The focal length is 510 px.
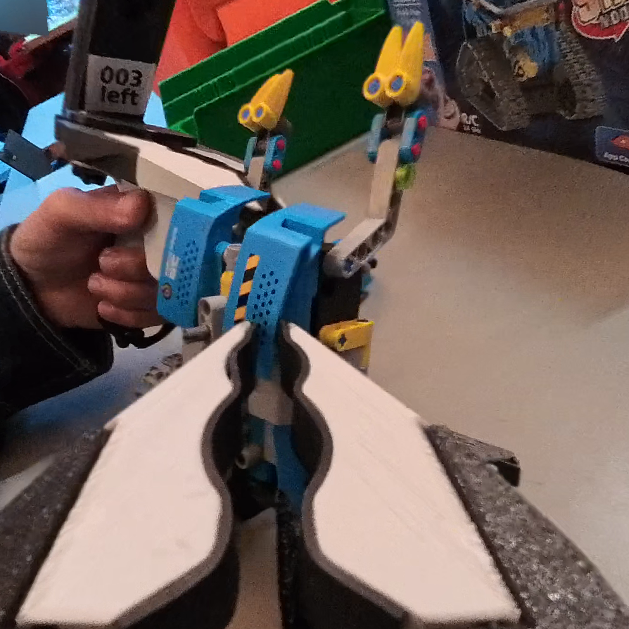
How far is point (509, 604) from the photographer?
0.063 metres

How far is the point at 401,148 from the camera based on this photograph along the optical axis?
17.1cm

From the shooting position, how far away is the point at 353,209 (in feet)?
1.582

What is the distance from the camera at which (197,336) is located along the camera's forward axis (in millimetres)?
171

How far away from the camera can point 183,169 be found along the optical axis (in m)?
0.223

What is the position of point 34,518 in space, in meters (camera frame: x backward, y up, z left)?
(-0.070, -0.031, 0.042)

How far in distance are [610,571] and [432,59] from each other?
45.1 cm

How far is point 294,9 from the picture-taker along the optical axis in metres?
0.730

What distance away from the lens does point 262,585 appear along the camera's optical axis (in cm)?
22.5

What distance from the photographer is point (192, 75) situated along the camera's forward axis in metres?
0.687

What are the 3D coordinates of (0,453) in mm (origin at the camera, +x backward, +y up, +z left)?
(-360, -107, 241)

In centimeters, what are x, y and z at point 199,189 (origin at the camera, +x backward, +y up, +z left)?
(-21.3, 4.9, 4.8)

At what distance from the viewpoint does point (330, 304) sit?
16.5 cm
